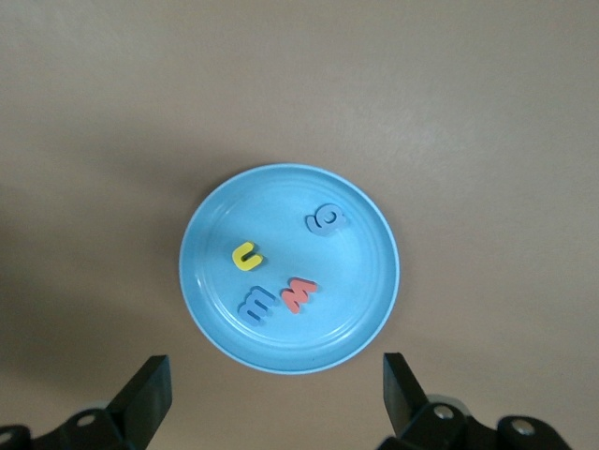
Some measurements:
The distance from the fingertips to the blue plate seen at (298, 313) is 18.3 cm.
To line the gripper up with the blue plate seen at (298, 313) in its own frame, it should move 0.9 cm to the right and 4.4 cm down.
